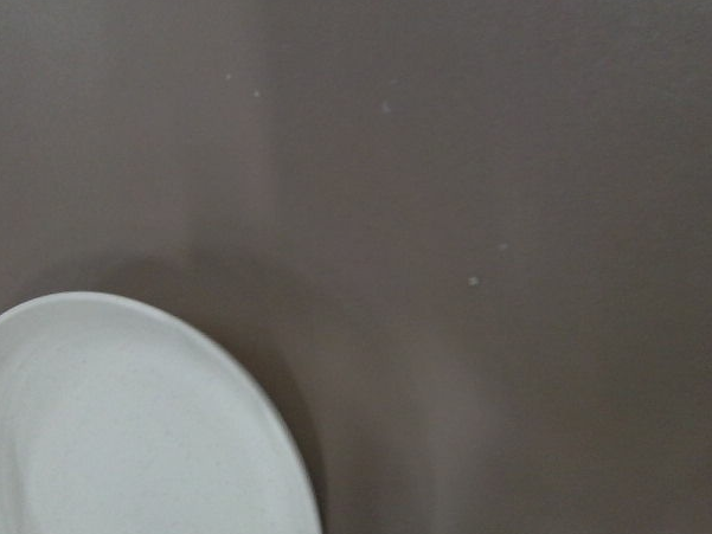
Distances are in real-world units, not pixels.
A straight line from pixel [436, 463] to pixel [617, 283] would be 91 mm long.
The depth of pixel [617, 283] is 179 mm.
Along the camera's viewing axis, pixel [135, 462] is 246 mm out.
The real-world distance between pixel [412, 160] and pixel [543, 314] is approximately 70 mm.
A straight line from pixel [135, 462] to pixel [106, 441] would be 18 mm long.
